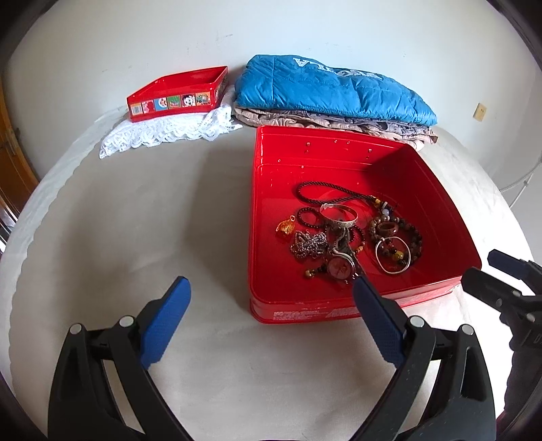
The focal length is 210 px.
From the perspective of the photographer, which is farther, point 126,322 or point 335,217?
point 335,217

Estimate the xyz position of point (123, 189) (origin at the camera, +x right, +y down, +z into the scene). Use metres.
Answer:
(-0.236, -0.054, 0.266)

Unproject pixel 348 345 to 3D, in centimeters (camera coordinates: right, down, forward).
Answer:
(7.0, 11.2, 15.8)

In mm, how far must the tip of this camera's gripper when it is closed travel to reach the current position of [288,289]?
70

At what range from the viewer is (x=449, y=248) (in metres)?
0.195

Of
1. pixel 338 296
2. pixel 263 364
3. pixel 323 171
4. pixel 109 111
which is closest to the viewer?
pixel 263 364

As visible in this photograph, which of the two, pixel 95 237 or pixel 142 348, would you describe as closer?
pixel 142 348

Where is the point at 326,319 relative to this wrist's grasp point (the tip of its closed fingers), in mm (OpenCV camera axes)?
(47, 49, 34)

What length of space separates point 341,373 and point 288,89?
1.419ft

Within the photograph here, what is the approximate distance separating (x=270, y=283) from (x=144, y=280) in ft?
0.437

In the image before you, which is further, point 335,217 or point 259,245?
point 335,217

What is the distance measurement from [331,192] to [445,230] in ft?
0.566

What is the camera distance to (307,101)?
13.34 inches

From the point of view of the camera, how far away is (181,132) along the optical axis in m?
0.344

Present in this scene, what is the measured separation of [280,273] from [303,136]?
0.186 metres

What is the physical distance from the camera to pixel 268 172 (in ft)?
0.976

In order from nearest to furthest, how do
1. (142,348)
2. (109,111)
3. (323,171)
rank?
(142,348), (323,171), (109,111)

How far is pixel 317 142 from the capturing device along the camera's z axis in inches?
10.97

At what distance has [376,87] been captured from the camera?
1.105 feet

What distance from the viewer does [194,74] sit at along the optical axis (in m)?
0.497

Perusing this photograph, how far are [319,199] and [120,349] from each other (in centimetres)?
26.1

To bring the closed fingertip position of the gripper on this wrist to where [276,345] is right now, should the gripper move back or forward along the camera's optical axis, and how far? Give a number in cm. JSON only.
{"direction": "forward", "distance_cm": 2.8}

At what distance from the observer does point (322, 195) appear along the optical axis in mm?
276

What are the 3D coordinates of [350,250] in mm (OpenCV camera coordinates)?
(78, 27, 198)

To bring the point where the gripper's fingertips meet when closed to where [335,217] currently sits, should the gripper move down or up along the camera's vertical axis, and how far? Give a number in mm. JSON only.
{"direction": "up", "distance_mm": 43}

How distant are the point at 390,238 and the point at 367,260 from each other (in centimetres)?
4.3

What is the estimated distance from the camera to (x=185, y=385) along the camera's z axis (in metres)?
0.127
